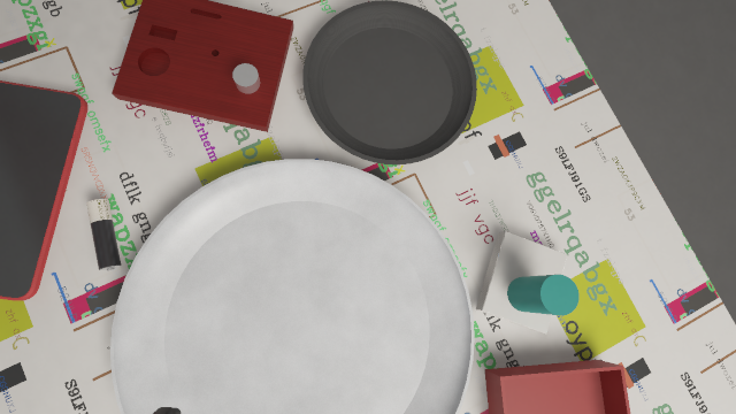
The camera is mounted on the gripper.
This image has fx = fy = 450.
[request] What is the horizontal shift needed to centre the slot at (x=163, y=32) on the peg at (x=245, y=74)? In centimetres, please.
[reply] 7.7
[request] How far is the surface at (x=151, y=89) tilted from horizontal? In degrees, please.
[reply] 0
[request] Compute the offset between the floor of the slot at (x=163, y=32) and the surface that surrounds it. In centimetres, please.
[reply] 0.7
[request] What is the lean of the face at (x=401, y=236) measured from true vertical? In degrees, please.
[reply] 68
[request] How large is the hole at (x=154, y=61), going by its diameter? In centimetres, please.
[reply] 2.4
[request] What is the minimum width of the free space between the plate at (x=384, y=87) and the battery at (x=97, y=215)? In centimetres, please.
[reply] 16.2
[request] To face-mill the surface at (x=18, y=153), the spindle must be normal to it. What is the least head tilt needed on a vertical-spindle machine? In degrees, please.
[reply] 0
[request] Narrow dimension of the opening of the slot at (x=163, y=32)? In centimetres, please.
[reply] 0.9
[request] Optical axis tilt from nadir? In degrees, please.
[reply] 12
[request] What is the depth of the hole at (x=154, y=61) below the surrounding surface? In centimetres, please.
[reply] 0.7
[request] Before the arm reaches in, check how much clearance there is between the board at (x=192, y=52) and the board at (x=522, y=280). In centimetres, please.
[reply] 20.3
